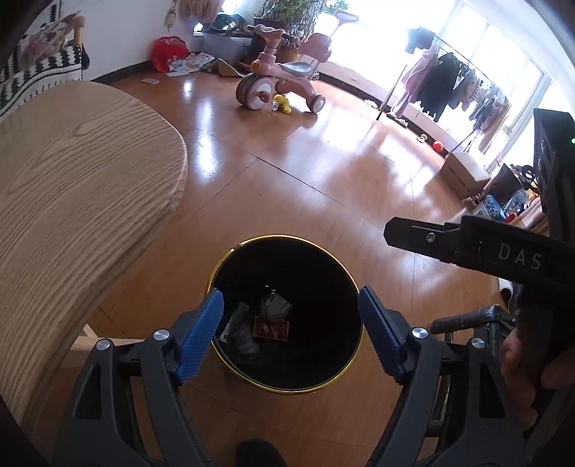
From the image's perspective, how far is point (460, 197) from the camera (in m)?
1.57

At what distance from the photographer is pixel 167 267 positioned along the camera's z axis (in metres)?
0.51

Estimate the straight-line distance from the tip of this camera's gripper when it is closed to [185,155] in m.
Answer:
0.12

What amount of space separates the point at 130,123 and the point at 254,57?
2.13m

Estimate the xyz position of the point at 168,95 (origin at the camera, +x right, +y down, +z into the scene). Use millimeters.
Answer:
(-756, -867, 1046)

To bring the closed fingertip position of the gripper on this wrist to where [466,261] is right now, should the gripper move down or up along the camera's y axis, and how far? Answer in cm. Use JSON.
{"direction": "up", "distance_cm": 2.1}

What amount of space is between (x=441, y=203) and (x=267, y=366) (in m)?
1.56

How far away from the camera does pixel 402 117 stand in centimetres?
229.6

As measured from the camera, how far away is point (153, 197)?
11.0cm

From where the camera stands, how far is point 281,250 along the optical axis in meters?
0.39

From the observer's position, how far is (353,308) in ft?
1.12

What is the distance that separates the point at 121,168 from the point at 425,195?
1578 millimetres

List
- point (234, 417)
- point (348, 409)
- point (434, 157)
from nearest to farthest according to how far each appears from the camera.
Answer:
1. point (234, 417)
2. point (348, 409)
3. point (434, 157)

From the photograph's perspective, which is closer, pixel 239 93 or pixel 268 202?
pixel 268 202

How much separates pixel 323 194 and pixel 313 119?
2.517ft

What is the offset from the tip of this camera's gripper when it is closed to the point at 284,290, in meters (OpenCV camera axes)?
(-0.008, 0.094, 0.347)

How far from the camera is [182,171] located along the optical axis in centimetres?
12.8

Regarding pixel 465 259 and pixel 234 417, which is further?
pixel 234 417

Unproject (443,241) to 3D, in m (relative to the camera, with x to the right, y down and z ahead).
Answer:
(0.079, 0.005, 0.092)

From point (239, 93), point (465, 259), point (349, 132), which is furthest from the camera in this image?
point (349, 132)

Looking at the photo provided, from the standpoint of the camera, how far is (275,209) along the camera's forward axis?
750 millimetres

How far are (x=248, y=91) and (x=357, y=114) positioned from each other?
1.22 meters

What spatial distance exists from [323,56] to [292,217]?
46.23 inches

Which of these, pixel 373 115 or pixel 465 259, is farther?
pixel 373 115

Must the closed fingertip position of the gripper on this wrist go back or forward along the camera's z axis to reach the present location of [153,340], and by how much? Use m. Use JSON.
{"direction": "back", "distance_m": 0.067}

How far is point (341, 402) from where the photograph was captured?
0.43m

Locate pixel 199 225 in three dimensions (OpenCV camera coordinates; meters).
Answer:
(-0.261, -0.021, 0.617)
